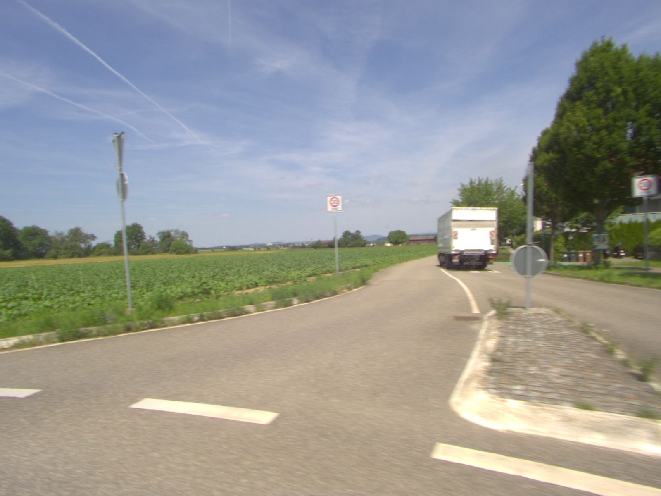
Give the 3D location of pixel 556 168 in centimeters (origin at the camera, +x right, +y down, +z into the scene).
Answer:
(1036, -351, 1915)

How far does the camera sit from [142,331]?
753 cm

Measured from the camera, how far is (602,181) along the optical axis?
17.4 metres

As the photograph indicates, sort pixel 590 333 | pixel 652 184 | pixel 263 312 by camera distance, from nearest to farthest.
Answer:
1. pixel 590 333
2. pixel 263 312
3. pixel 652 184

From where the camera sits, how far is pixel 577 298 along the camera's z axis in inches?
427

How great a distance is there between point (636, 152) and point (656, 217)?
104 feet

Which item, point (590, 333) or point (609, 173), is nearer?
point (590, 333)

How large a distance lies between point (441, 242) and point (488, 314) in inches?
858

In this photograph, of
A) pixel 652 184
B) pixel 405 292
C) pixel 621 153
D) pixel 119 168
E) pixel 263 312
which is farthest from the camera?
pixel 621 153

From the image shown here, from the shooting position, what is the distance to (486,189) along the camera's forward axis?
39064 mm

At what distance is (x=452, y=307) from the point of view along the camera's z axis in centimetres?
963

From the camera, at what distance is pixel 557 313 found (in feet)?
25.1

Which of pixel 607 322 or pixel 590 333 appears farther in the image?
pixel 607 322

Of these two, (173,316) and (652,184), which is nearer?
(173,316)

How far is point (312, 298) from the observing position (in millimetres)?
11263

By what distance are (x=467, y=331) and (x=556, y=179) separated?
1540 centimetres

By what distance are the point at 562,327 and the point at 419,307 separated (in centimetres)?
373

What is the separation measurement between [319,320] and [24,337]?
17.2 ft

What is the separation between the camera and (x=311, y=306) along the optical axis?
10.3 m

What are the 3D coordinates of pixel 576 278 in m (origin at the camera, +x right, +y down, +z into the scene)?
(10.20, 1.23, 17.22)

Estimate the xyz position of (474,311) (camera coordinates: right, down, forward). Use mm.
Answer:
(3212, 1362, 9159)

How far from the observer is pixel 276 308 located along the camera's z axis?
10.0m

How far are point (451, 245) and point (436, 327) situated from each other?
17828 mm
